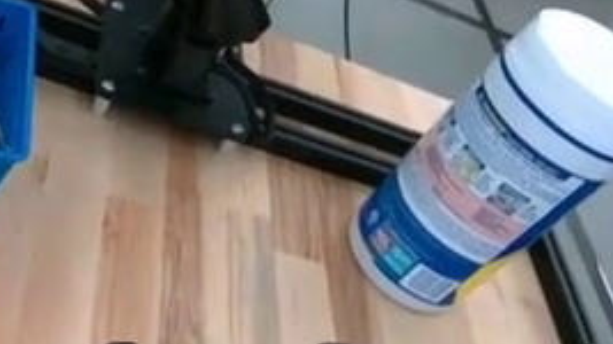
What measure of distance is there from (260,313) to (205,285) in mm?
42

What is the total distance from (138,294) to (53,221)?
7.4 cm

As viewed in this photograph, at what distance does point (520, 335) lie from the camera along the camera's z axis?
0.634 metres

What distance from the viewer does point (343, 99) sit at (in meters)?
0.733

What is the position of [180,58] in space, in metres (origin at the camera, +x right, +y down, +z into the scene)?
(-0.096, -0.085, 0.563)

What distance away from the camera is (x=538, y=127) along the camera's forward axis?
48.4 centimetres

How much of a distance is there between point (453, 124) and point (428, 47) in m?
2.559

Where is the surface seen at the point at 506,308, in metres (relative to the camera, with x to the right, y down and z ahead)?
(0.160, 0.114, 0.651)

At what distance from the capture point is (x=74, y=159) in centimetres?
51.0

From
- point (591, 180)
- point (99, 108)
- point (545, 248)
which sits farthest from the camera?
point (545, 248)

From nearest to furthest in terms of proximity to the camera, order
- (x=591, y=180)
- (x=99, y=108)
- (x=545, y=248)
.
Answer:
(x=591, y=180) < (x=99, y=108) < (x=545, y=248)

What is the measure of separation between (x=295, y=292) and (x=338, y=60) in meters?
0.316

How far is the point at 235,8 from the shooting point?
1.746 feet

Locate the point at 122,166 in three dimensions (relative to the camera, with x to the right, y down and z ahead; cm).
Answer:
(-13.3, -0.5, 52.9)

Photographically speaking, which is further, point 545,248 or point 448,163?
point 545,248

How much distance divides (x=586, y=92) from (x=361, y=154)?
0.225 meters

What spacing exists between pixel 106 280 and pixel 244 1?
0.711ft

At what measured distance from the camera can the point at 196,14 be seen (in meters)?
0.541

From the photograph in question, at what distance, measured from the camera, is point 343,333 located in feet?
1.745

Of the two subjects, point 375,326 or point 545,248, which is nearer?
point 375,326

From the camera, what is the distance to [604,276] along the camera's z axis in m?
2.556

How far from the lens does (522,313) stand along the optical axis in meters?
0.657

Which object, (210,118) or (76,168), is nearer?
(76,168)
